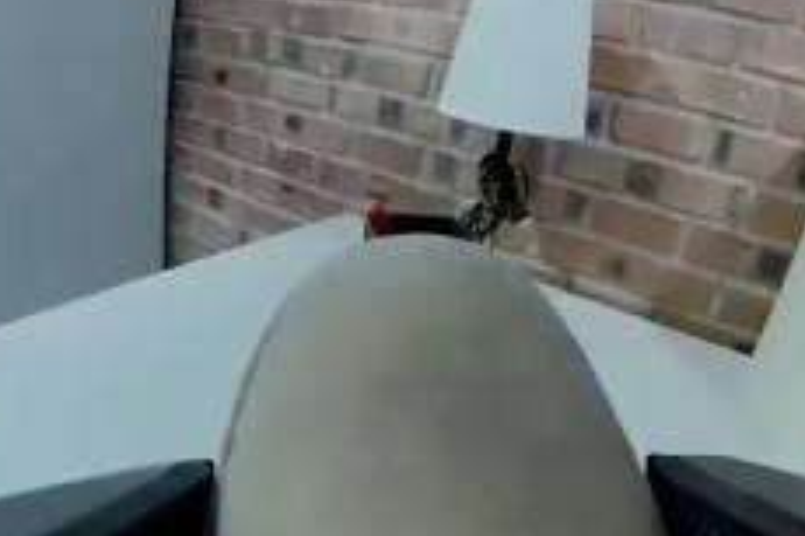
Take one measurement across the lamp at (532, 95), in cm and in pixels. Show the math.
Actual span ~ 14.6 cm
Endpoints: (442, 91), (586, 98)
Span in the image = sqrt((586 - 442)**2 + (98 - 91)**2) = 144 px
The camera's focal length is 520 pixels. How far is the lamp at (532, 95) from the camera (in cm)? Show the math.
Distance from the camera = focal length * actual span / span in the image = 520 * 14.6 / 144 = 52.7 cm
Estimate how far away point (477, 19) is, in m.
0.51
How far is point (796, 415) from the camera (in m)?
0.38
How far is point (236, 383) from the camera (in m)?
0.40
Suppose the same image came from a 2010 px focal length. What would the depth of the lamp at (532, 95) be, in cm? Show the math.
Distance from the camera = focal length * actual span / span in the image = 2010 * 14.6 / 144 = 203.8 cm
